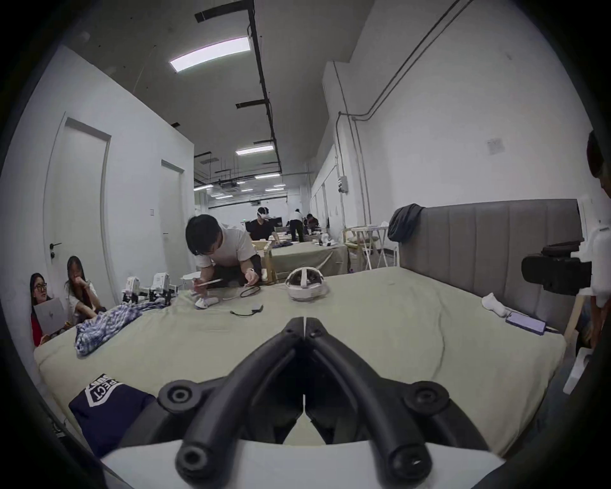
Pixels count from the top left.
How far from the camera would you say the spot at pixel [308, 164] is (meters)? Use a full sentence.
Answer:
The camera sees the spot at pixel [308, 164] at a depth of 7.66 m.
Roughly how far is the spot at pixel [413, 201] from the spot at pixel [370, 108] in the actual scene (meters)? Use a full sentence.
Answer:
The estimated distance from the spot at pixel [370, 108] to the spot at pixel [413, 201] is 2.41 m.
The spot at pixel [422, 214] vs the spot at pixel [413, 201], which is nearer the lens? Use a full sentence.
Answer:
Between the spot at pixel [422, 214] and the spot at pixel [413, 201], the lens is nearest to the spot at pixel [422, 214].
